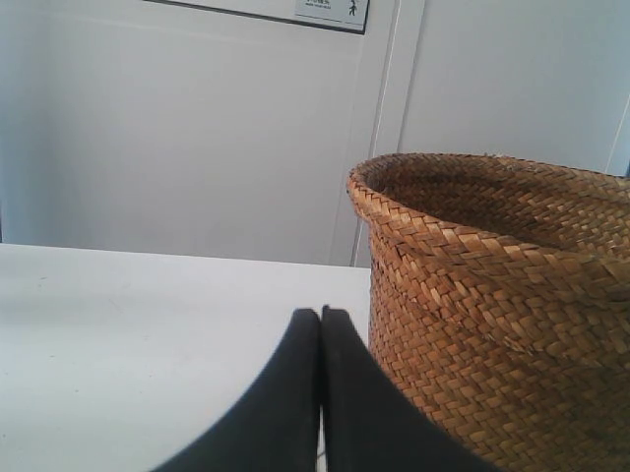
For alignment with the basket at (492, 296), is a rightward move of the end effector required? yes
So how far away from us is the basket at (492, 296) in this picture in cm? roughly 24.0 centimeters
